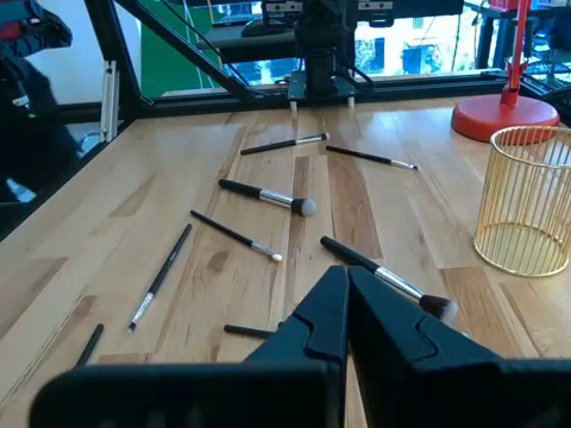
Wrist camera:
Need depth of the point at [12, 366] from the camera. I need it in metres. Leave out the unit.
=> 0.292
how far the point at [276, 89] from the point at [12, 366]
I need it in metres. Leave out the unit.
=> 0.626
Which has the larger distance to the camera, the point at [67, 299] or the point at [95, 39]?
=> point at [95, 39]
farther from camera: the point at [276, 89] than the point at [13, 309]?
=> Yes.
Range to the point at [224, 216] (metres)? Leave out the unit.
=> 0.433
Give me the depth of the point at [440, 44]. I need it in metres. Leave out the unit.
=> 3.081
